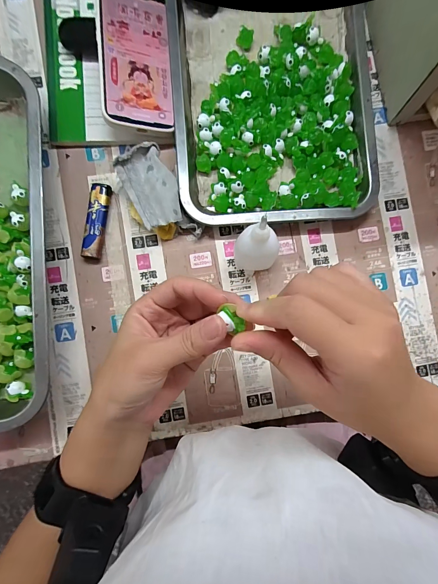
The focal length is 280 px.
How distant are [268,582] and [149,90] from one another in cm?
41.1

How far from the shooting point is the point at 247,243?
0.258m

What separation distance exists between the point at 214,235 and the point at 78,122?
191 millimetres

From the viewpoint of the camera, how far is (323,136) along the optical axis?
0.311m

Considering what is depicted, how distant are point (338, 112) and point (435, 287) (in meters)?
0.225

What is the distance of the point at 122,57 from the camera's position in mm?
323

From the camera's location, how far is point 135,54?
0.328m

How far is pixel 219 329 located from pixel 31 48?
0.412 meters

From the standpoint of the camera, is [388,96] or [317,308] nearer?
[317,308]

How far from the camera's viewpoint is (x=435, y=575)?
0.103m

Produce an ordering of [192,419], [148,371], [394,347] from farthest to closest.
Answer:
[192,419] → [148,371] → [394,347]

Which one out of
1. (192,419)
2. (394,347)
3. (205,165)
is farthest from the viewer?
(205,165)

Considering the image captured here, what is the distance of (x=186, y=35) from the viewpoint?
1.171ft

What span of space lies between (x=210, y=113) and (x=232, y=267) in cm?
17.0

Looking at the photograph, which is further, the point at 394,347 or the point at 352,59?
the point at 352,59

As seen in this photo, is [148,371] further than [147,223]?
No

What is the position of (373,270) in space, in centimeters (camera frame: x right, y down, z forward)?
(17.6, -2.2, 30.8)

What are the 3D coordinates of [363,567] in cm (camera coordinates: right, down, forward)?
(6.5, 12.5, 10.8)

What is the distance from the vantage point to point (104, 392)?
0.182 m

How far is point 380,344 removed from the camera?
0.405 ft

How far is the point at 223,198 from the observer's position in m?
0.312

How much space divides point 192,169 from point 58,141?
0.150 metres

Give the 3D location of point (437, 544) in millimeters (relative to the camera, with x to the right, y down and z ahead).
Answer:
(108, 125, 117)
